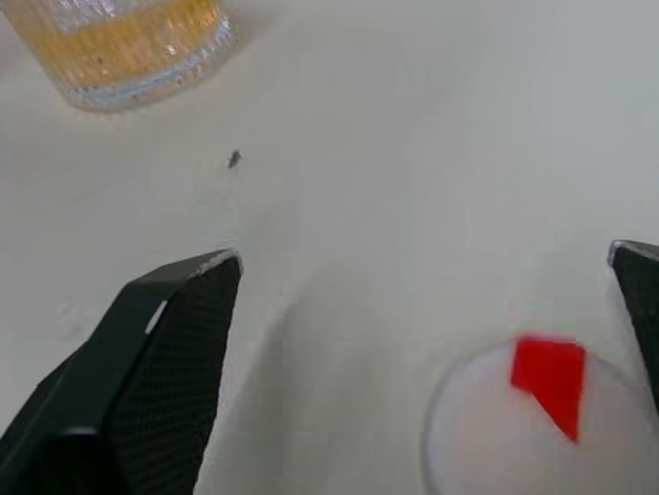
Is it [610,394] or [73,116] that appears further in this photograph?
[73,116]

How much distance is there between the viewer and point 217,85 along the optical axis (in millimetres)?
201

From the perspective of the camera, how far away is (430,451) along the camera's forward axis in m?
0.094

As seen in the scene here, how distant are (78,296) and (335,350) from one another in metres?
0.069

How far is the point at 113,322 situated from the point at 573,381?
0.229 ft

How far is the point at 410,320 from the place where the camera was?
116 mm

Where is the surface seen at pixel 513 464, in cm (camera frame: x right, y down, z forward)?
(2.9, 3.4, 8.5)

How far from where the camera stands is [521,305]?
111 millimetres

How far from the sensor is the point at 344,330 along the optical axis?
118 millimetres

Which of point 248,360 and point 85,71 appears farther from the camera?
point 85,71

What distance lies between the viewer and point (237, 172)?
16.4 centimetres

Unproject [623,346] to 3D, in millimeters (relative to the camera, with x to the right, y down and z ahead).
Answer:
(56, 19, 101)

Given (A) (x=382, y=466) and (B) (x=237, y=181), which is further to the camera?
(B) (x=237, y=181)

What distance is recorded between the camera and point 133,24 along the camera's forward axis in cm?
17.8

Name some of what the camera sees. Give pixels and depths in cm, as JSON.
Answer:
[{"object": "cap", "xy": [531, 444], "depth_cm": 8.6}]

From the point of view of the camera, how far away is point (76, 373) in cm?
6.5

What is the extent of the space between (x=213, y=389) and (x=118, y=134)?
0.432 ft

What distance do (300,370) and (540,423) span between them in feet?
0.158
